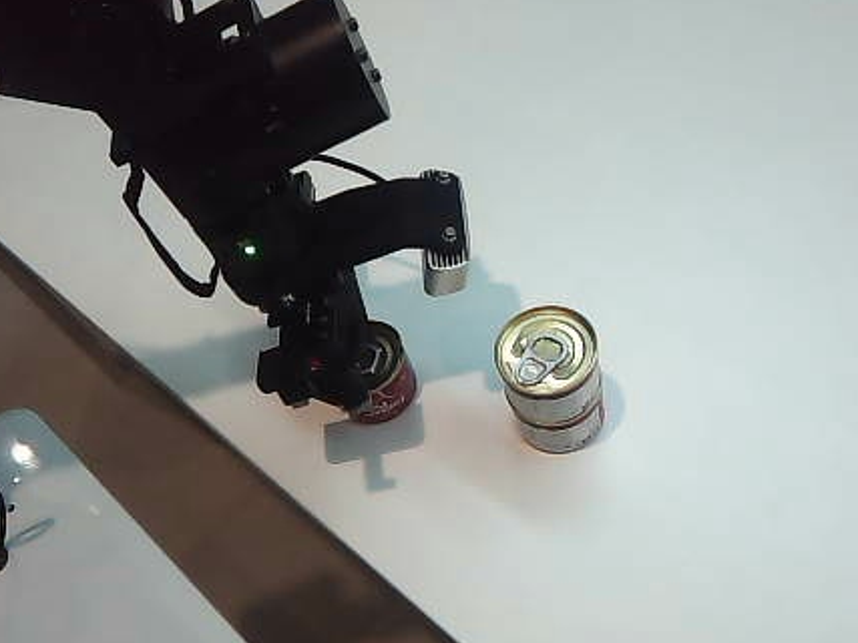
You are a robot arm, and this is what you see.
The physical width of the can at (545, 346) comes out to 4.9 centimetres.
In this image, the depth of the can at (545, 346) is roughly 48.1 centimetres.
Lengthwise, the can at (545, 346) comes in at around 8.3 centimetres.
